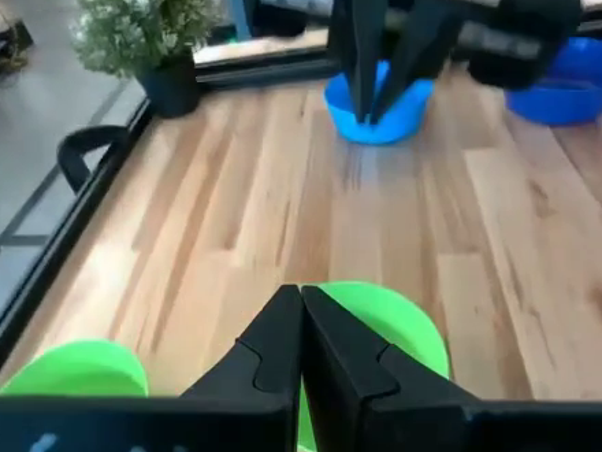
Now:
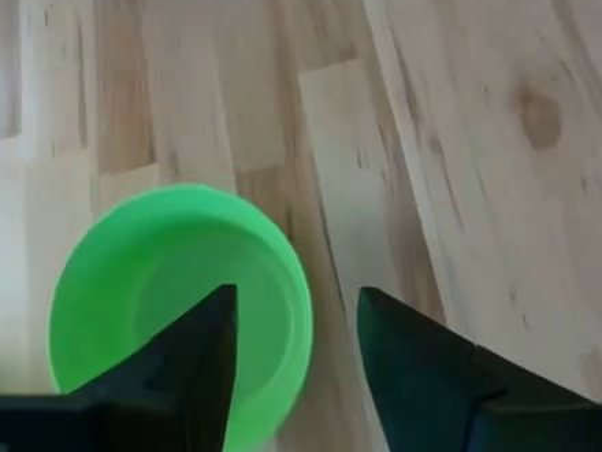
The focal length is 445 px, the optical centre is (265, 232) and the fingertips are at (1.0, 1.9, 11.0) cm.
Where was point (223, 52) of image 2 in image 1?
[385, 233]
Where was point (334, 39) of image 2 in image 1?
[462, 240]
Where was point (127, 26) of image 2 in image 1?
[323, 208]
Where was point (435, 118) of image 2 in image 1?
[534, 298]
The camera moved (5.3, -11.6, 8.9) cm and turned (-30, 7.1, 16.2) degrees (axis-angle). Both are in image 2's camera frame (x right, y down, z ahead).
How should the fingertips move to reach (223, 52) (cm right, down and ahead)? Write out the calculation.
Same point in image 1: (385, 233)
Lens distortion: small
Without the rotation = (385, 233) rotated by (30, -7.1, -16.2) degrees = (300, -50)
Parallax in y = -50 - 52 = -102 px
Pixels from centre = -50 - 232 = -282 px
Depth = (focal length * move down - pixels from centre * move ahead) / parallax = (445 * (-11.6) - (-282) * 8.9) / (-102) = (-5162 - (-2509.8)) / (-102) = -2652.2 / (-102) = 26.0 cm
Right of the camera = (x - centre x) * depth / focal length = (223 - 265) * 26.0 / 445 = -2.5 cm
Down from the camera = (y - centre y) * depth / focal length = (52 - 232) * 26.0 / 445 = -10.5 cm
From the fingertips = (right, down, depth) - fingertips = (-2.5, -10.5, 26.0) - (1.0, 1.9, 11.0) = (-3.5, -12.4, 15.0) cm
If I closed now, would that point be between the fingertips? no
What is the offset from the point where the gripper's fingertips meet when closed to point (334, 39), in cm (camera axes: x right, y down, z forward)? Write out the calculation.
Same point in image 1: (462, 240)
Lens distortion: small
Without the rotation = (462, 240) rotated by (30, -7.1, -16.2) degrees = (384, -64)
Parallax in y = -64 - 39 = -103 px
Pixels from centre = -64 - 232 = -296 px
Depth = (focal length * move down - pixels from centre * move ahead) / parallax = (445 * (-11.6) - (-296) * 8.9) / (-103) = (-5162 - (-2634.4)) / (-103) = -2527.6 / (-103) = 24.5 cm
Right of the camera = (x - centre x) * depth / focal length = (334 - 265) * 24.5 / 445 = 3.8 cm
Down from the camera = (y - centre y) * depth / focal length = (39 - 232) * 24.5 / 445 = -10.6 cm
From the fingertips = (right, down, depth) - fingertips = (3.8, -10.6, 24.5) - (1.0, 1.9, 11.0) = (2.8, -12.5, 13.5) cm
If I closed now, would that point be between the fingertips? no
